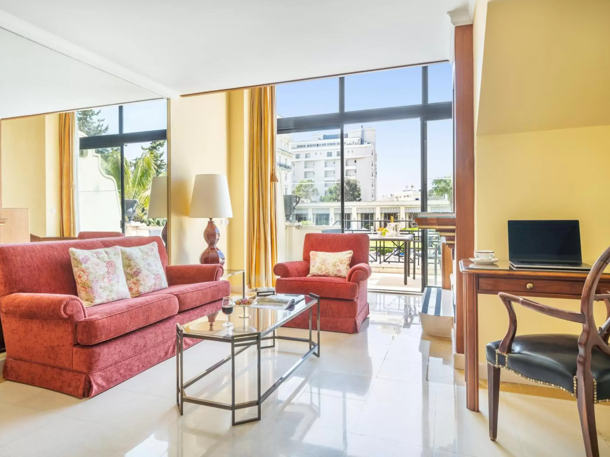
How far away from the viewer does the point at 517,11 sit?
181 cm

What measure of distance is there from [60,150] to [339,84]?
12.1ft

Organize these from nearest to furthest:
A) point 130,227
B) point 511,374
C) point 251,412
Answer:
1. point 251,412
2. point 511,374
3. point 130,227

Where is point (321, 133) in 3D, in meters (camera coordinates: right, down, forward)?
(0.23, -1.39, 5.64)

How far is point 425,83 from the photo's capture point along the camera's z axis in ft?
16.5

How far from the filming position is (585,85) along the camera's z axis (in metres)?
2.07

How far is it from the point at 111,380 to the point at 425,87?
473cm

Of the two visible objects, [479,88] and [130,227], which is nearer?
[479,88]

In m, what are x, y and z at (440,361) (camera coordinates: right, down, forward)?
(0.99, 0.98, 2.88)

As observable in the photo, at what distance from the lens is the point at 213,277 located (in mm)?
3699

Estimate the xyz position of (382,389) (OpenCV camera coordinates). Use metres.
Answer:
(0.47, 0.99, 2.38)

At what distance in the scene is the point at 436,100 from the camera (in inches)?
197

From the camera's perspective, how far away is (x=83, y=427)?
1920mm

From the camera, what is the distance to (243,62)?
3.65 meters

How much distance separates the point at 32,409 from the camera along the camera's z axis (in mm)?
2109

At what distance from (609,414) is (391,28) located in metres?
2.86

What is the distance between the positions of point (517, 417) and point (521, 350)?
55cm

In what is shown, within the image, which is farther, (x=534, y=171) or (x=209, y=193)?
(x=209, y=193)

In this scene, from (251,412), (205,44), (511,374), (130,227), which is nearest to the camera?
(251,412)

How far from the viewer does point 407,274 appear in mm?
5446

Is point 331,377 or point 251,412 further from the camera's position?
point 331,377

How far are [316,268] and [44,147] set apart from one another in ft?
8.59

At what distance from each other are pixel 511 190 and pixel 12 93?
357 centimetres
